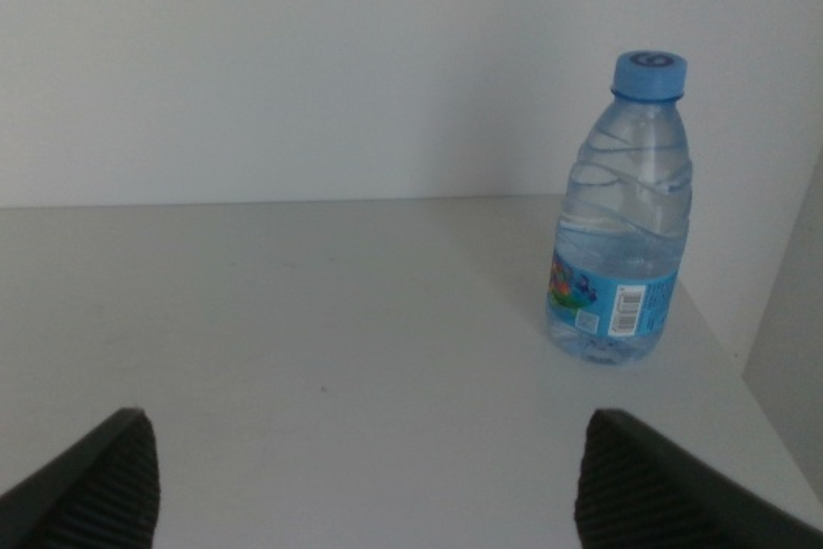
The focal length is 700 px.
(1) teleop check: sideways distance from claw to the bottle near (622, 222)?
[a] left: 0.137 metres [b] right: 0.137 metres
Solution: [b]
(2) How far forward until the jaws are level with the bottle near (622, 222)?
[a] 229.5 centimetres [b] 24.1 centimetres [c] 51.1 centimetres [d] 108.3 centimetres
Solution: [b]
